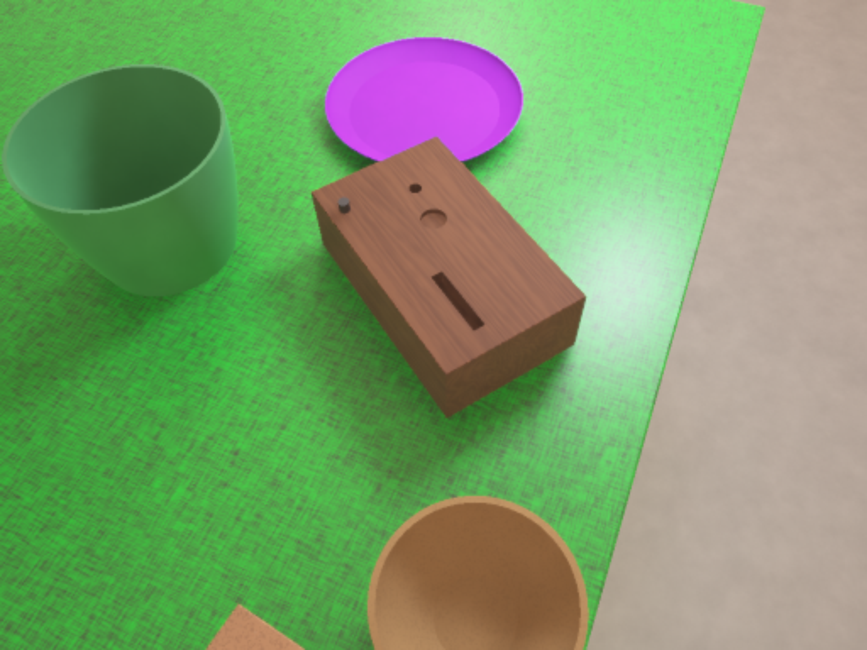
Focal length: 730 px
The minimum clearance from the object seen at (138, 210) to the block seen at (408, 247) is 5.7 cm.
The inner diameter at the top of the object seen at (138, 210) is 14.7 cm.
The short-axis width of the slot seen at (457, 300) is 0.9 cm.
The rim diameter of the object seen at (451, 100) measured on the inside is 18.3 cm.
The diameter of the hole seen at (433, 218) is 2.0 cm.
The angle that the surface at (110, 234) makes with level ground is 84°.
